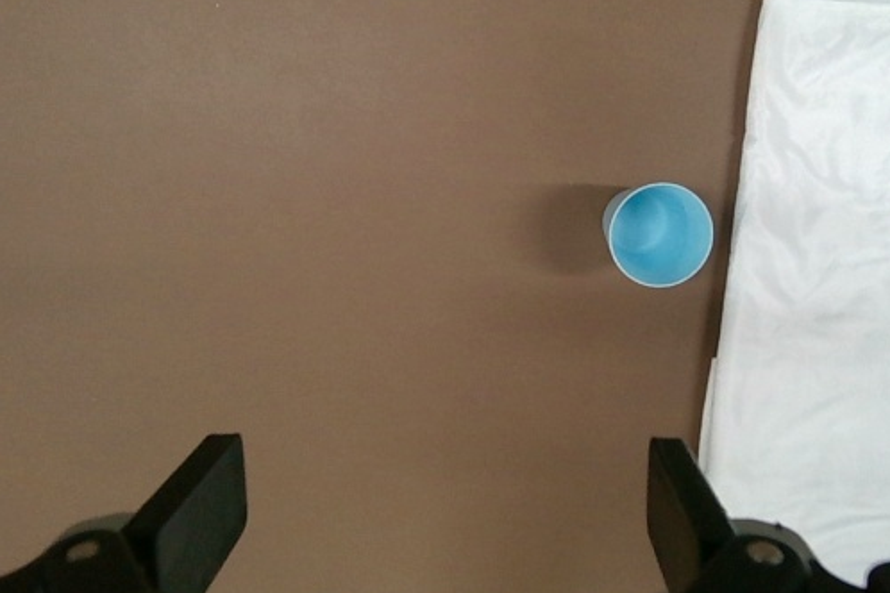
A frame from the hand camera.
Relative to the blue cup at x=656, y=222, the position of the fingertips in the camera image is lower.
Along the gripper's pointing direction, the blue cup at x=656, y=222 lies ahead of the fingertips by 422 mm.
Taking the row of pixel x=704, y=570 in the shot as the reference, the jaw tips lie above it.
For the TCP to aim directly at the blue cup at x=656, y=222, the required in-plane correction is 150 mm right and 24 mm up.
